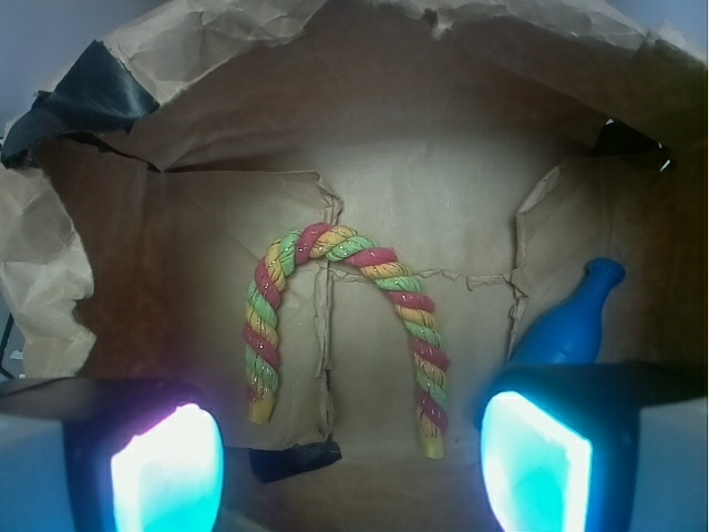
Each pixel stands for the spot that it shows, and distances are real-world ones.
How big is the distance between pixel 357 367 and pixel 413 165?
0.11m

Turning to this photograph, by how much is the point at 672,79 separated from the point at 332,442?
8.40 inches

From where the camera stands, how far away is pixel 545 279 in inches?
7.53

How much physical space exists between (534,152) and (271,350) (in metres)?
0.17

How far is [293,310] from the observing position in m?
0.20

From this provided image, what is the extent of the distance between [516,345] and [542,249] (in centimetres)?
5.2

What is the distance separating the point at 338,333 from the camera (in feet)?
0.66

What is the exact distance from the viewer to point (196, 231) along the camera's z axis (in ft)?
0.67

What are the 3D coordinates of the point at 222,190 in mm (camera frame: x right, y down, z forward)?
(-64, -45, 205)

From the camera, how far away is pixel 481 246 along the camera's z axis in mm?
196

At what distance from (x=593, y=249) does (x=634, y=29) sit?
11.9cm

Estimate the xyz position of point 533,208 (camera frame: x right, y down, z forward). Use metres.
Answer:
(0.103, -0.032, 0.187)

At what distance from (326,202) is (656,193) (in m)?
0.16

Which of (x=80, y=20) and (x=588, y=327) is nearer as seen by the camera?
(x=588, y=327)

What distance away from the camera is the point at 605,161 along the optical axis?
7.00 inches

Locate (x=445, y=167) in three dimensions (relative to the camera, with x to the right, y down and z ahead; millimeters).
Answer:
(59, -55, 196)

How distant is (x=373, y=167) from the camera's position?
0.656 ft

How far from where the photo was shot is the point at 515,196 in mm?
191

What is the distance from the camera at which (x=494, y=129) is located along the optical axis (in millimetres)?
185
